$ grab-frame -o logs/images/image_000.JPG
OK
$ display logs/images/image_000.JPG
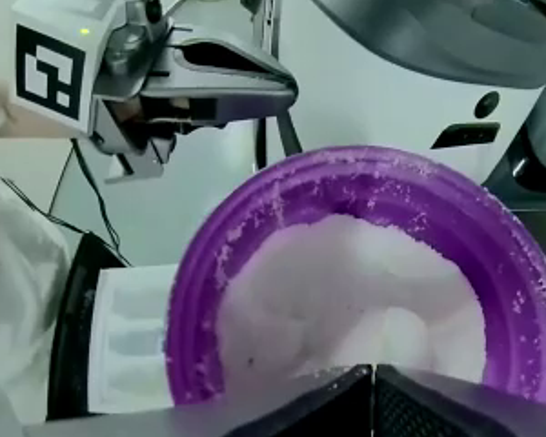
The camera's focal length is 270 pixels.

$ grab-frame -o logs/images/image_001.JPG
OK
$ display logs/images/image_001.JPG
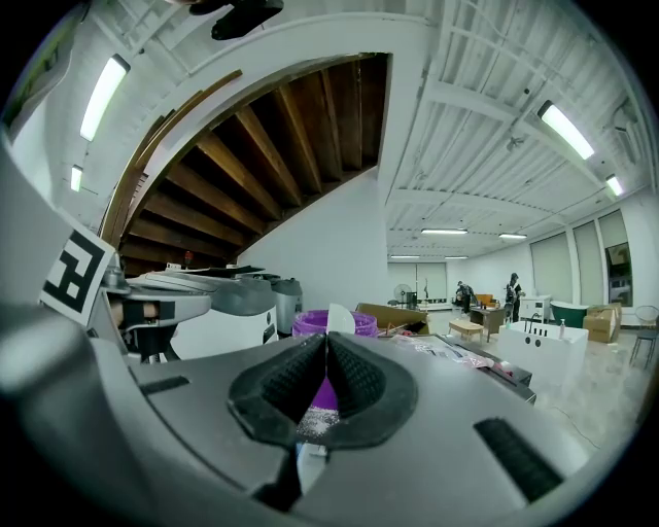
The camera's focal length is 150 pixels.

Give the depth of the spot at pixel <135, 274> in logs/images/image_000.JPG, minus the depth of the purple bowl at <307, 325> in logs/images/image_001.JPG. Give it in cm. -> 9.3
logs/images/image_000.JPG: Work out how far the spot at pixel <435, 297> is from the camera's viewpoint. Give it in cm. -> 13.9
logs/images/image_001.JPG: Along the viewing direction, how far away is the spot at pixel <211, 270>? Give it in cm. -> 51.1
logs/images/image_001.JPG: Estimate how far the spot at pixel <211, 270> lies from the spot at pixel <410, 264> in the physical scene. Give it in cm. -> 513.5
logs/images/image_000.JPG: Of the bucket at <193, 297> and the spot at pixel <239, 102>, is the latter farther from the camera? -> Yes.
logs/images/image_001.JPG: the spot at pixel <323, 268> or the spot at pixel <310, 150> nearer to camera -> spot at pixel <310, 150>
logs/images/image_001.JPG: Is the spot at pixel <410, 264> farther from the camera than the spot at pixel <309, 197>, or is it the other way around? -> spot at pixel <410, 264>
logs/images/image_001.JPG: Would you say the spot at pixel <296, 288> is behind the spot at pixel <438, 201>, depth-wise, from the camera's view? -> No.
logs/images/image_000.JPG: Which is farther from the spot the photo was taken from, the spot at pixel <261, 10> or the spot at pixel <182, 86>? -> spot at pixel <261, 10>
